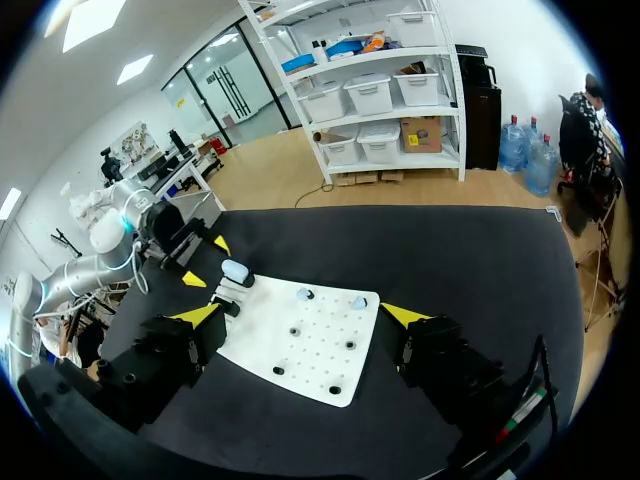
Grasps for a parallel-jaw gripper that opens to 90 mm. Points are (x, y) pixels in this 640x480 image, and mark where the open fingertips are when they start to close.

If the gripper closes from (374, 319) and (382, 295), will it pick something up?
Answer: No

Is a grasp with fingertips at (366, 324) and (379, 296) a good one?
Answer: No

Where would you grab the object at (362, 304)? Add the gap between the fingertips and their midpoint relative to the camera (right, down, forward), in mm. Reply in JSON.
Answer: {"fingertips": [[354, 314], [364, 292]], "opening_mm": 34, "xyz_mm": [69, 92, 263]}

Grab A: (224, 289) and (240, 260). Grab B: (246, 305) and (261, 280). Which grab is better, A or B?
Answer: A

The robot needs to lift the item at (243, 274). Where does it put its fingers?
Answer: [[234, 288], [248, 266]]

